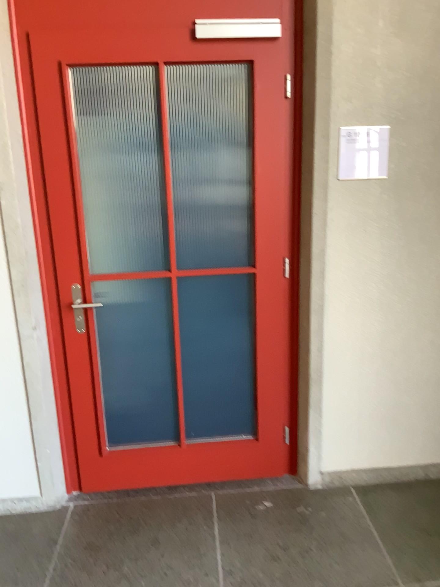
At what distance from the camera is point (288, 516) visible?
2244mm

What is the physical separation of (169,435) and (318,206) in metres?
1.32

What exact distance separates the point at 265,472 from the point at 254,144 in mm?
1618

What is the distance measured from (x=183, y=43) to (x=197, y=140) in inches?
14.9

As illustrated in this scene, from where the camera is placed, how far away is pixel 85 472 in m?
2.43

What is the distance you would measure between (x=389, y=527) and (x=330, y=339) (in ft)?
2.82

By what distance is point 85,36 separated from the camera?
196cm

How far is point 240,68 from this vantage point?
203 centimetres

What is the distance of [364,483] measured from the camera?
2.44m

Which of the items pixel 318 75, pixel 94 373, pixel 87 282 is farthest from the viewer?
pixel 94 373

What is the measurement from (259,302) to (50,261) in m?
0.95

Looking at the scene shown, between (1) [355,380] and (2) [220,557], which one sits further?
(1) [355,380]

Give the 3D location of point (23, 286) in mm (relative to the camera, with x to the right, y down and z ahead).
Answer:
(-845, -2, 2102)

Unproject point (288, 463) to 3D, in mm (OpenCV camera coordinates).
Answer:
(357, 903, 2502)

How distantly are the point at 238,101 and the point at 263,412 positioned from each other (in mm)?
1453

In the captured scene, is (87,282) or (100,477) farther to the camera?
(100,477)

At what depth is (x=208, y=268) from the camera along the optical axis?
7.38ft

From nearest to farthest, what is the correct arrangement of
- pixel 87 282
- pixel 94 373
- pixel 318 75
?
1. pixel 318 75
2. pixel 87 282
3. pixel 94 373

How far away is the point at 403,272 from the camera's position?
2.24 meters

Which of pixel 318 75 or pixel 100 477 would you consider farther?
pixel 100 477

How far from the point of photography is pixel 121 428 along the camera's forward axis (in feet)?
7.94

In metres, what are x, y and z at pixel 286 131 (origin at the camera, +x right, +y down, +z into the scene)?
(0.29, -0.67, 2.10)

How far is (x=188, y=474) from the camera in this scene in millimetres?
2477
